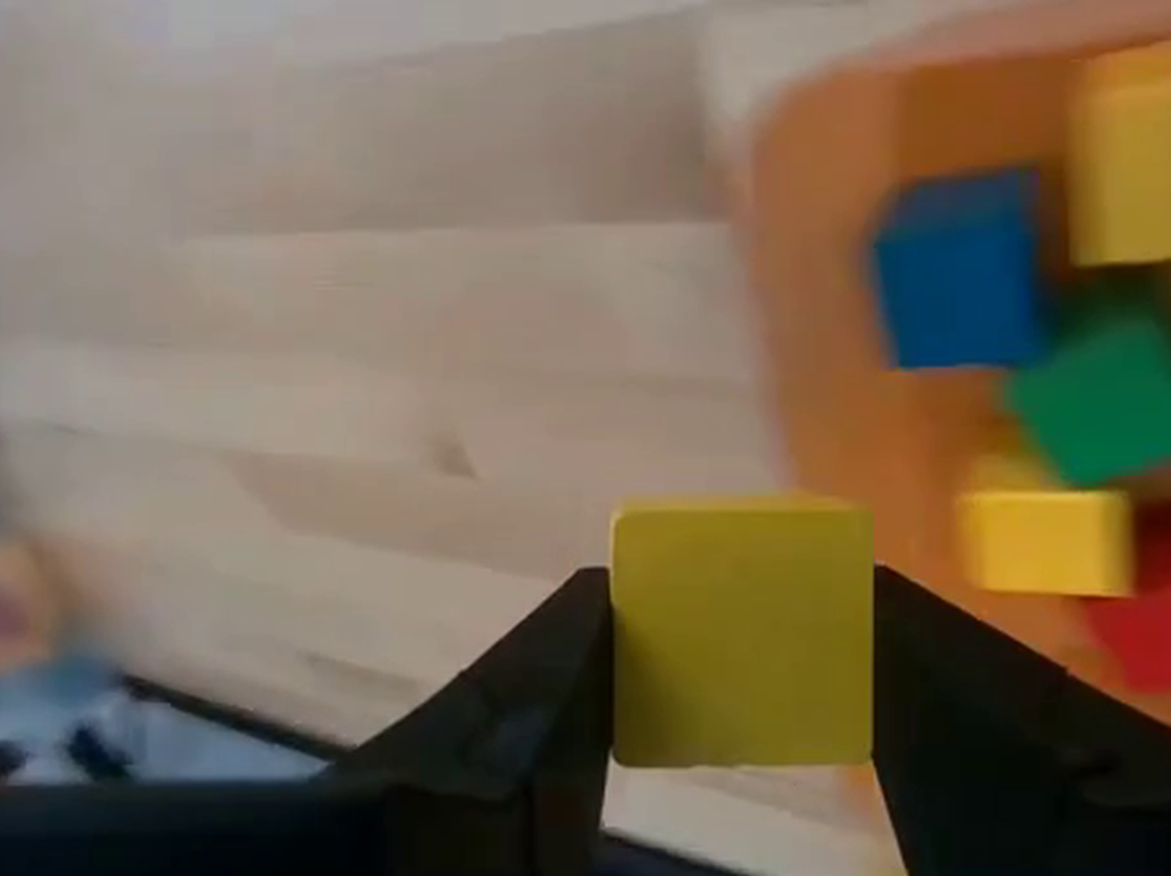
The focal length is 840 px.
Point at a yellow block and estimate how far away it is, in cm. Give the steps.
Location: (738, 572)
Edge pixels: (743, 500), (743, 763)
Apparent span = 763 - 500 = 263 px
True span ≈ 2.9 cm
Distance from the camera = focal length × true span / apparent span = 840 × 2.9 / 263 = 9.3 cm
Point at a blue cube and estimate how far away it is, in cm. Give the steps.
Location: (957, 254)
Edge pixels: (877, 279), (1037, 265)
Apparent span = √((1037 - 877)² + (279 - 265)²) = 161 px
True span ≈ 2.8 cm
Distance from the camera = focal length × true span / apparent span = 840 × 2.8 / 161 = 14.6 cm
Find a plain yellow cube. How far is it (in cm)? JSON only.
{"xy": [1043, 531], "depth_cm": 18.1}
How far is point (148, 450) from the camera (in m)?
0.400
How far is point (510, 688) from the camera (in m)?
0.070
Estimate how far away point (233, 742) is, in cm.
58.9
